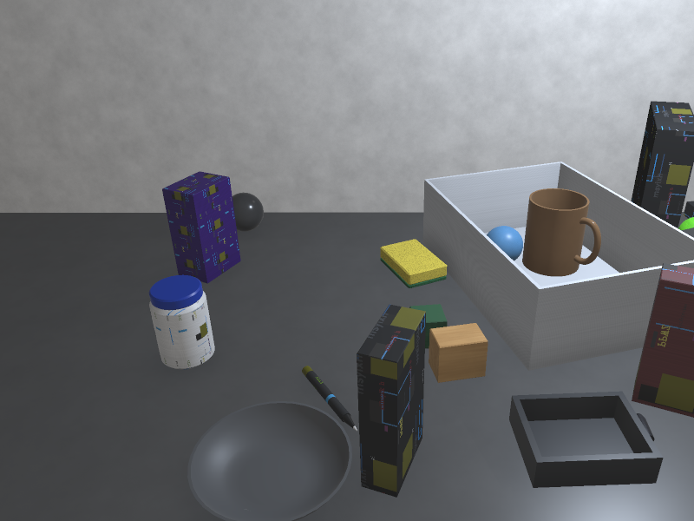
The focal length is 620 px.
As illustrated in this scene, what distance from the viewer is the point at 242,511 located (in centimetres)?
59.8

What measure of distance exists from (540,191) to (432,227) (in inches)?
7.19

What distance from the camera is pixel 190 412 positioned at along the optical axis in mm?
735

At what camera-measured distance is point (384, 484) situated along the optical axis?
0.611 m

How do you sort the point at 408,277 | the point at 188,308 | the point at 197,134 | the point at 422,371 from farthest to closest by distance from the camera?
the point at 197,134 > the point at 408,277 > the point at 188,308 > the point at 422,371

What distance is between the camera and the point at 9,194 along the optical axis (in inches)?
61.20

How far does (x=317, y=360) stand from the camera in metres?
0.813

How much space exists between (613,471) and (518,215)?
593mm

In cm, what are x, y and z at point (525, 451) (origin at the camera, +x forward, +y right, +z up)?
(64.1, 18.6, -19.8)

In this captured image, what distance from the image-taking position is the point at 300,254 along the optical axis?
1080 mm

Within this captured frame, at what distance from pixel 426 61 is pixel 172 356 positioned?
859 millimetres

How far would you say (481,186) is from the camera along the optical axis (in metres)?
1.076

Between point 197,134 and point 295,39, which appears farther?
point 197,134

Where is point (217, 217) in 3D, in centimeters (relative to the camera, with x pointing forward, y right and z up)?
(98.8, -20.8, 6.9)

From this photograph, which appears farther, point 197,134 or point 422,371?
point 197,134

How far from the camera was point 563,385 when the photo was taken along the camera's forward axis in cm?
75.3

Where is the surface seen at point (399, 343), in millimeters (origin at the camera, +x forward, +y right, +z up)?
(557, 48, -75)

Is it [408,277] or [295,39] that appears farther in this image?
[295,39]

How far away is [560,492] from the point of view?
611 mm

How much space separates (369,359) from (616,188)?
1.093 m

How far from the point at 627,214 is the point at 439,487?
1.802 feet

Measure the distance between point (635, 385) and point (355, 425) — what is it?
32.7cm

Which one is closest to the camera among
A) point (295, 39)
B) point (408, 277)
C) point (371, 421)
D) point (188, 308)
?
point (371, 421)
